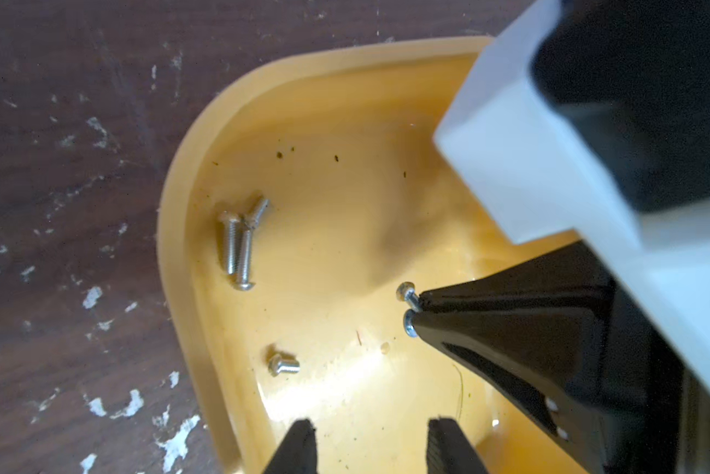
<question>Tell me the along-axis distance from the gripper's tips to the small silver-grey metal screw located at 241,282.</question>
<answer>6.7cm</answer>
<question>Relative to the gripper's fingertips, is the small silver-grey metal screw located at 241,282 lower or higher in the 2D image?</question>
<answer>higher</answer>
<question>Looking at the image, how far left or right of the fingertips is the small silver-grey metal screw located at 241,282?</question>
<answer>left 5.3cm</answer>
